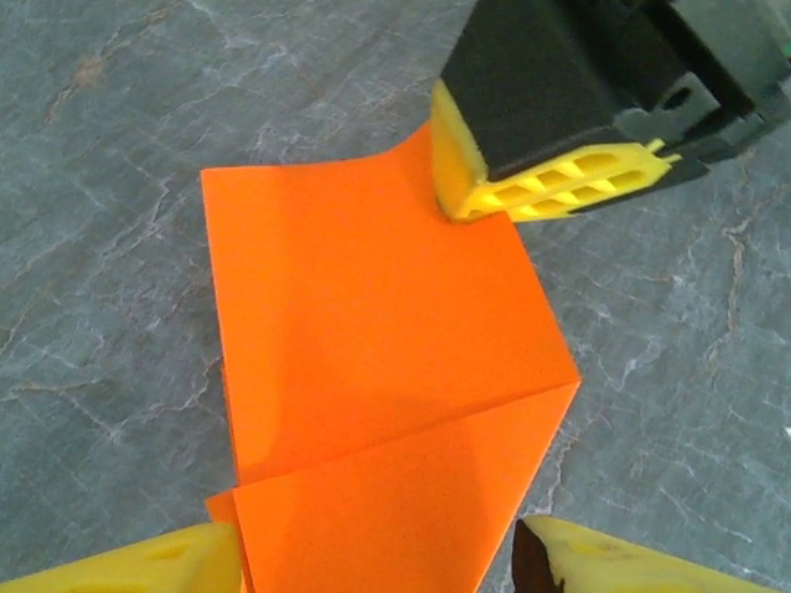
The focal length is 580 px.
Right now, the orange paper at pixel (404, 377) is 3 in from the gripper tips.
